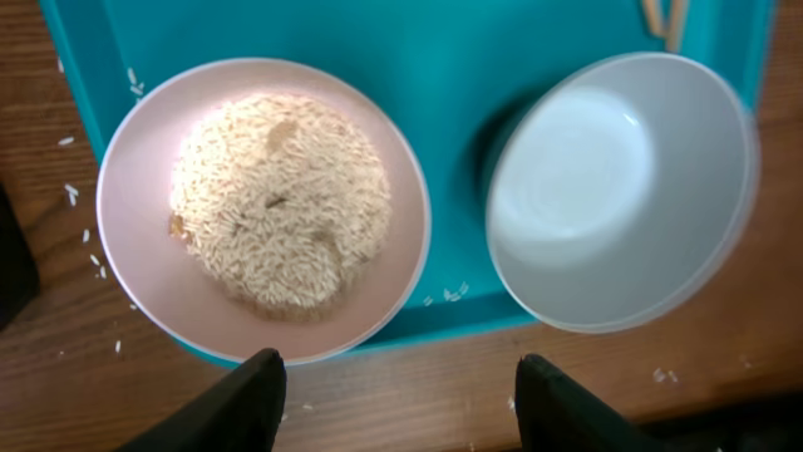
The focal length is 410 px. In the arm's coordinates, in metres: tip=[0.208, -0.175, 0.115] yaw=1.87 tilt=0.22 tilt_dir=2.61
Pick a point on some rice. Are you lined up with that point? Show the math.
Rice: pixel (280, 195)
Going straight down, the gripper lands at: (364, 230)
Offset right in the picture ≈ -0.039 m
Offset up in the picture ≈ 0.017 m
Picture right, in the arm's axes = (cos(yaw), sin(yaw)) = (cos(1.87), sin(1.87)) = (-0.295, 0.956)
Picture up, in the arm's axes = (-sin(yaw), cos(yaw)) = (-0.956, -0.295)
Move = offset right × picture right + offset up × picture up = -0.039 × (-0.295, 0.956) + 0.017 × (-0.956, -0.295) = (-0.005, -0.042) m
Target = tip + move = (0.208, -0.175) + (-0.005, -0.042) = (0.203, -0.217) m
Distance to move = √((-0.005)² + (-0.042)²) = 0.042 m
Lined up (within 0.02 m)? 0.042 ≥ 0.02, so no
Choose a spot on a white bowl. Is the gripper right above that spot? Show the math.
White bowl: pixel (625, 177)
Going straight down, the gripper lands at: (364, 230)
Offset right in the picture ≈ 0.142 m
Offset up in the picture ≈ 0.022 m
Picture right, in the arm's axes = (cos(yaw), sin(yaw)) = (cos(1.87), sin(1.87)) = (-0.295, 0.956)
Picture up, in the arm's axes = (-sin(yaw), cos(yaw)) = (-0.956, -0.295)
Move = offset right × picture right + offset up × picture up = 0.142 × (-0.295, 0.956) + 0.022 × (-0.956, -0.295) = (-0.063, 0.129) m
Target = tip + move = (0.208, -0.175) + (-0.063, 0.129) = (0.145, -0.046) m
Distance to move = √((-0.063)² + 0.129²) = 0.144 m
Lined up (within 0.02 m)? 0.144 ≥ 0.02, so no
